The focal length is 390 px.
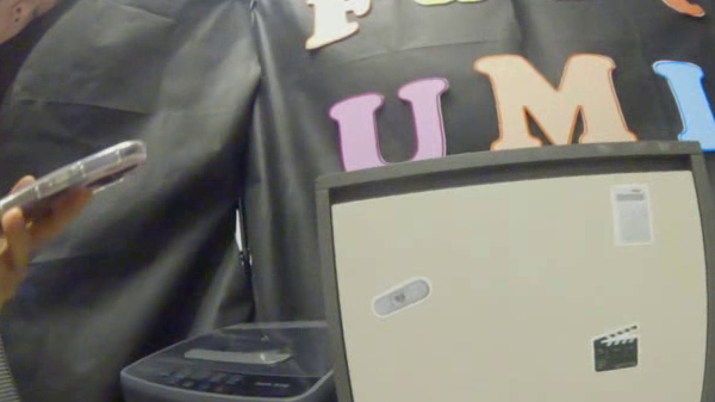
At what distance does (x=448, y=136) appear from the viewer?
2.735 feet

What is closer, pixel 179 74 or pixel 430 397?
pixel 430 397

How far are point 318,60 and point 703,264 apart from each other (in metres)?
1.01

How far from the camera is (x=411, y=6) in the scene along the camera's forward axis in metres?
0.94

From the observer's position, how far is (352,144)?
94.4 cm

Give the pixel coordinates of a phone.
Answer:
(39, 197)

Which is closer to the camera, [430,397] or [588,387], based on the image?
[588,387]

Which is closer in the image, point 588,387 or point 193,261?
point 588,387

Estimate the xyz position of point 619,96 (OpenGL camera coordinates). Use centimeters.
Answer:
(55.0, 30.7, -70.4)

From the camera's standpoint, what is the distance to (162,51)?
871mm

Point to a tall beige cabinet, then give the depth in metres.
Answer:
(517,376), 0.276 metres

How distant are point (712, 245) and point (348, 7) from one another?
110.2cm

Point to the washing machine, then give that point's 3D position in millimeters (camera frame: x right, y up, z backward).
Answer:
[230,399], at (-158, -242, -374)

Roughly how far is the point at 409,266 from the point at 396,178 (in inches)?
3.59

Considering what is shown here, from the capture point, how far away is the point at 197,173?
868 mm

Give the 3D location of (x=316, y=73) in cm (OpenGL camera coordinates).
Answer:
(-12.4, 39.8, -100.7)

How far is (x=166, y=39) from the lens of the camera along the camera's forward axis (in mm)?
886

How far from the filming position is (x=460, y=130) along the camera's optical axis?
32.34 inches

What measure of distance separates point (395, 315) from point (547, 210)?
0.17m

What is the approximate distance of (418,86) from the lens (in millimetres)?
877
